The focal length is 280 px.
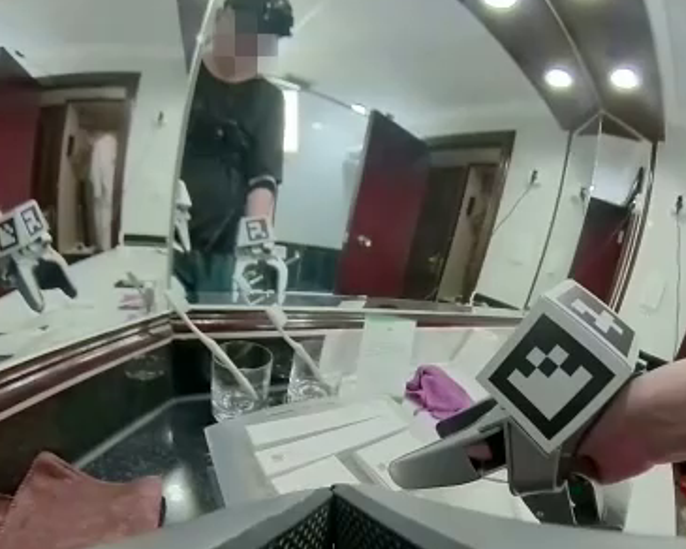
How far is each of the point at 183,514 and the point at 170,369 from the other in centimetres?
18.8

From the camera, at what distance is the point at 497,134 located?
177.6 centimetres

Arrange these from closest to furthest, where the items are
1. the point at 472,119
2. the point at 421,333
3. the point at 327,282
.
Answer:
the point at 421,333, the point at 472,119, the point at 327,282

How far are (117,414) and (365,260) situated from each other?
190.1 cm

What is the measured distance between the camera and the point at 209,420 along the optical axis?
307 millimetres

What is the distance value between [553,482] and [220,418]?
1.125 feet

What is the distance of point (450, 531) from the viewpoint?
5.4 cm

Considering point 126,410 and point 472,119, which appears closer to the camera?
point 126,410

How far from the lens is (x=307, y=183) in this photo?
2328 millimetres

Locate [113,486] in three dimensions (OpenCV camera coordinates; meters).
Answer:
(-0.213, 0.182, 0.164)

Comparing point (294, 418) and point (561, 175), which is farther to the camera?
point (561, 175)

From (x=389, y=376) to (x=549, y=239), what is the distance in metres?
1.538

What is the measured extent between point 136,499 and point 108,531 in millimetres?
41

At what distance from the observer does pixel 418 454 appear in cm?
18.1

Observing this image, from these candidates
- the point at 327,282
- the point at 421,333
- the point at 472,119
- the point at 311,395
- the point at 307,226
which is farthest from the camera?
the point at 327,282

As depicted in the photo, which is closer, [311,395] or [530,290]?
[311,395]

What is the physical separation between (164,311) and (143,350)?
53 mm

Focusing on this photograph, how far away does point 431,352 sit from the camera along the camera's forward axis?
2.073 ft

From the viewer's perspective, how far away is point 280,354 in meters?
0.403

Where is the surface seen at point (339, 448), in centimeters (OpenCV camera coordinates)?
(-0.2, 17.1, 24.4)

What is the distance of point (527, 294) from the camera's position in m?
1.516

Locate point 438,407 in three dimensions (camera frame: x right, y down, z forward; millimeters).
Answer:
(170, 222, 438)

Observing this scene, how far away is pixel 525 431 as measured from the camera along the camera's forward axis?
13.2 cm
